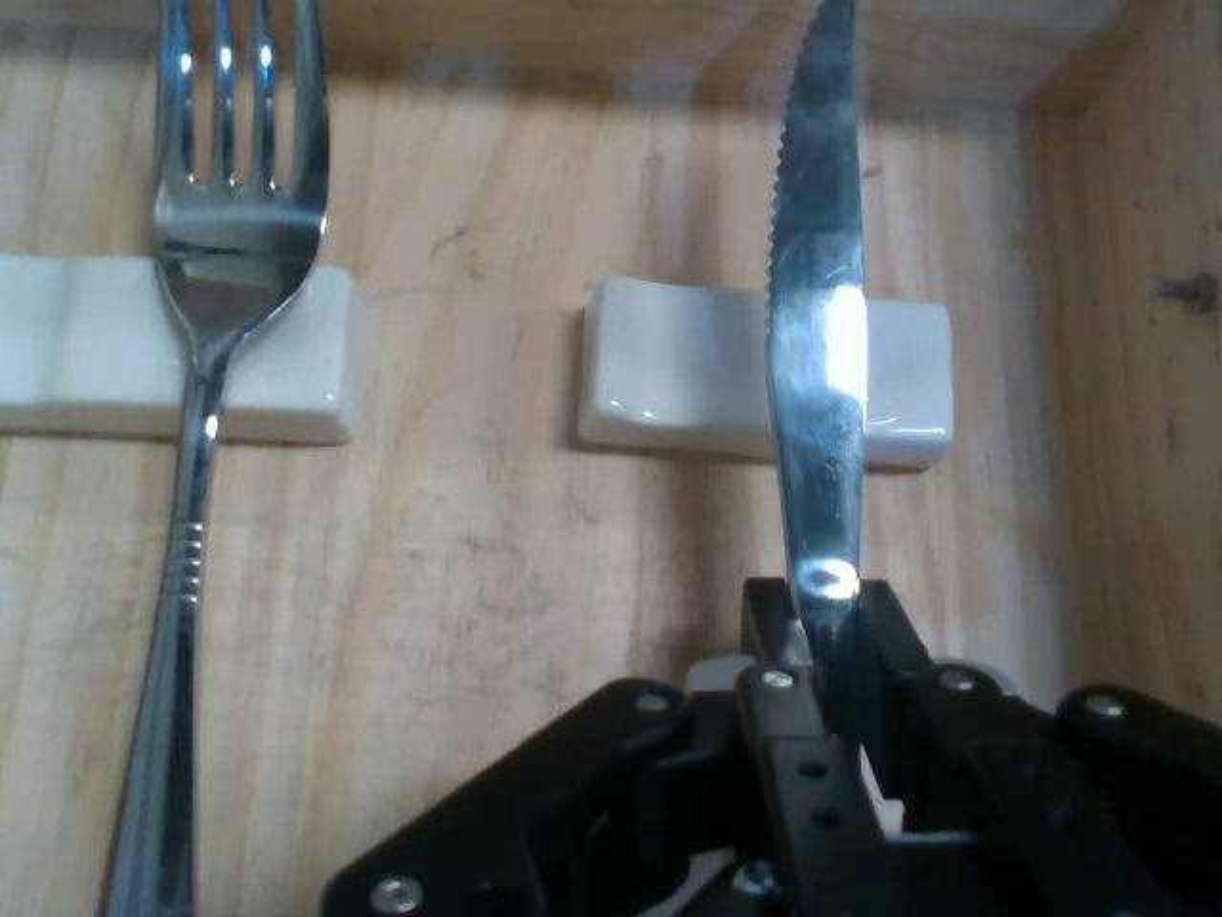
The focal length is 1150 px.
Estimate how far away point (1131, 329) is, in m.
0.241
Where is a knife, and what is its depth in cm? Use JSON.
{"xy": [816, 363], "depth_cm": 17.7}
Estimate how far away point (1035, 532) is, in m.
0.242
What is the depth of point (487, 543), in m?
0.232
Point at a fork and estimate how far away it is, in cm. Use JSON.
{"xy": [209, 383], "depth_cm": 21.8}
